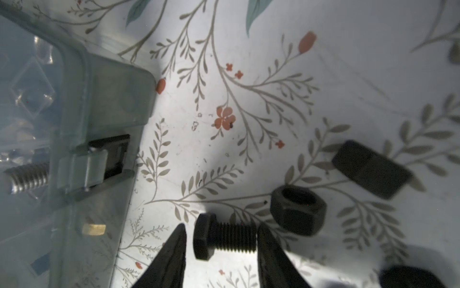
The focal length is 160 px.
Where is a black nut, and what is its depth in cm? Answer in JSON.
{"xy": [297, 207], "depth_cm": 6.6}
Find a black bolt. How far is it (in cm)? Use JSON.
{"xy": [224, 236], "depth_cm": 9.4}
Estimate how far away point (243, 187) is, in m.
0.10
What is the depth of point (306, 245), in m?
0.09
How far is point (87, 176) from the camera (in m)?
0.08
